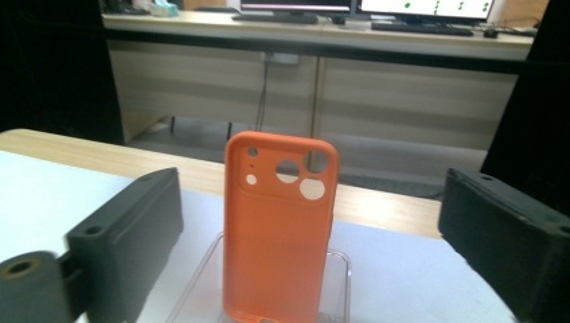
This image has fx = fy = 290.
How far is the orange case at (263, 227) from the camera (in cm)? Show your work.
True span ≈ 7.6 cm
Endpoints: (225, 226), (330, 229)
Apparent span = sqrt((330 - 225)^2 + (229 - 226)^2) = 105 px
Distance = focal length * true span / apparent span = 290 * 7.6 / 105 = 21.0 cm
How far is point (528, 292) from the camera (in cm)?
6.5
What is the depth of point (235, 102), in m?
1.489
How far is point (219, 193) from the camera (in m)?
0.412
